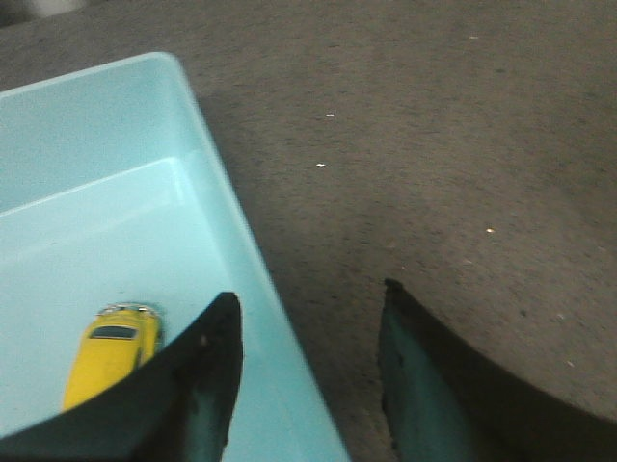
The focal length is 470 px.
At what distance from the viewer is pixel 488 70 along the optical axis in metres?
0.452

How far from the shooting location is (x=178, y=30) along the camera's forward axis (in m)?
0.428

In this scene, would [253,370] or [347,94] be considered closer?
[253,370]

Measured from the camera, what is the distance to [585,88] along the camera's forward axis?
1.496 ft

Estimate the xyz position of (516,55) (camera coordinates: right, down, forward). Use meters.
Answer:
(0.201, -0.152, 0.465)

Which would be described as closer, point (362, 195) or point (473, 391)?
point (473, 391)

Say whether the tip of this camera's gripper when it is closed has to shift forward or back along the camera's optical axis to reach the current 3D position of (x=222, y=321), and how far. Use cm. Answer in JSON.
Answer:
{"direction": "back", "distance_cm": 2.3}

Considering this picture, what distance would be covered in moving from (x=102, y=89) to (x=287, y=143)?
15.4 cm

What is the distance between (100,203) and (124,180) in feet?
0.077

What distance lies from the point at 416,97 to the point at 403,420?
37.0 cm

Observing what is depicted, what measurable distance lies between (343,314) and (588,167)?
256 millimetres

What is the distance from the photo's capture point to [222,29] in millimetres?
435

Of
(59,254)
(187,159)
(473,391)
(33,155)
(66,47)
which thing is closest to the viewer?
(473,391)

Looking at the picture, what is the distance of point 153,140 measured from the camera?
0.330m

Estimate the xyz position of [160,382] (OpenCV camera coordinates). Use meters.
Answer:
(-0.022, 0.025, 0.071)

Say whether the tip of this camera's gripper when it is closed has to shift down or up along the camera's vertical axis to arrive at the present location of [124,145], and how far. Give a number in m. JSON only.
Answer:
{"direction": "up", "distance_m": 0.078}

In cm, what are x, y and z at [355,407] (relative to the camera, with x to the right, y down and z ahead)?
(3.0, 12.6, 30.8)

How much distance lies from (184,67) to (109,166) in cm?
12.3

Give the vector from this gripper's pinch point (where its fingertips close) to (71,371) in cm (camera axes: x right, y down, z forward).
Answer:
(-13.3, 5.6, 15.3)

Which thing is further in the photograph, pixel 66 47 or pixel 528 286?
pixel 66 47

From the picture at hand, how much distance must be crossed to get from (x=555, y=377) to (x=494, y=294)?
2.65 inches

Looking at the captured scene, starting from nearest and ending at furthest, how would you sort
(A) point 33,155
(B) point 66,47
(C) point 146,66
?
(C) point 146,66, (A) point 33,155, (B) point 66,47

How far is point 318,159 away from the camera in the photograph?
38.7 centimetres

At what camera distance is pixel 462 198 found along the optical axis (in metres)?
0.386

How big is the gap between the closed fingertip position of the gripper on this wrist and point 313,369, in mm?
211

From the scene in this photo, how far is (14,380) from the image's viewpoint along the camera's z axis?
29.2 centimetres

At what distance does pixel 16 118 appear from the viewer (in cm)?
26.9
